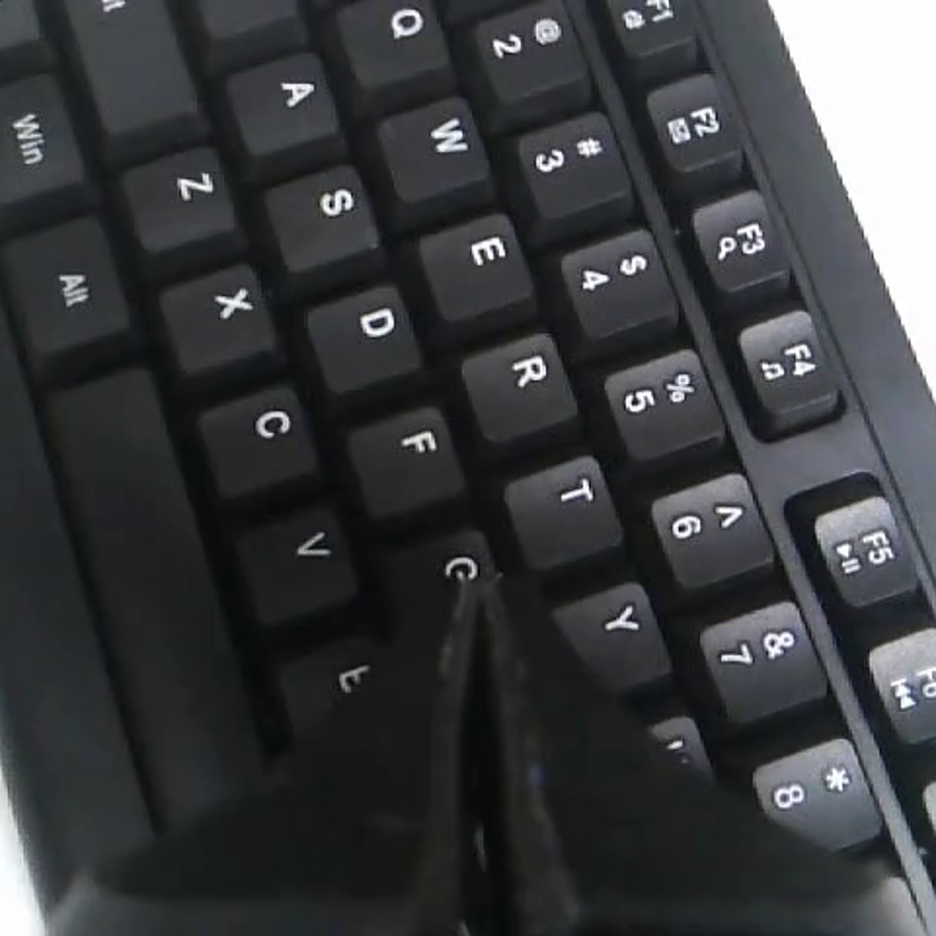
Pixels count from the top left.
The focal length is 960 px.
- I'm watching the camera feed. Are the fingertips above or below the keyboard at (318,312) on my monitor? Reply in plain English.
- The fingertips appear below the keyboard at (318,312) in the photo.
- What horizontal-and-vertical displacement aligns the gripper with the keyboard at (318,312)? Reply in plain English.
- Go 0.023 meters to the left and 0.040 meters up.
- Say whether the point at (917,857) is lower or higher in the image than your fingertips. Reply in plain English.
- In the image, the point at (917,857) appears lower than the fingertips.
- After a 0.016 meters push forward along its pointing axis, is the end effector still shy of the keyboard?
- yes
